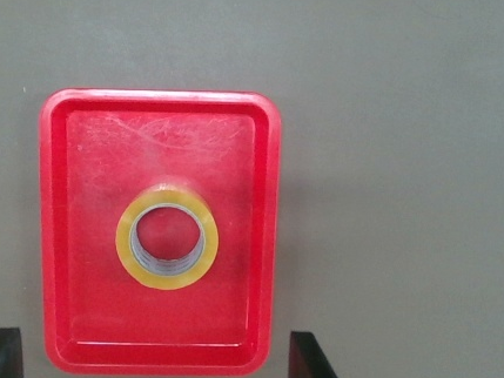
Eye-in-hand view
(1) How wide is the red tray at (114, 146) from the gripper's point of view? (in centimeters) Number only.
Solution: 26.2
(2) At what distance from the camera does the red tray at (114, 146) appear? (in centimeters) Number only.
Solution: 52.9
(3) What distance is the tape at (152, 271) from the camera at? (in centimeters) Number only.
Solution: 50.2
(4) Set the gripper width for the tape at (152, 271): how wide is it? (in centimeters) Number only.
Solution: 11.2
